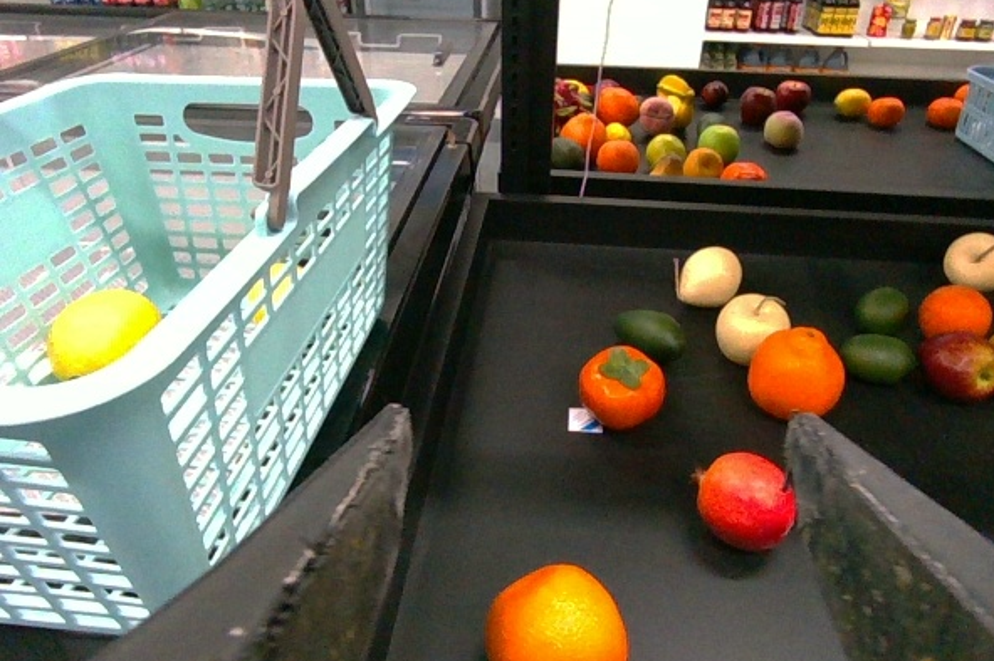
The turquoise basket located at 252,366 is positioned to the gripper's left.
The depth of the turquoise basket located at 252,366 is 31.4 cm.
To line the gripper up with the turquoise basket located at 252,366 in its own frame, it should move 14.2 cm left and 11.9 cm down.
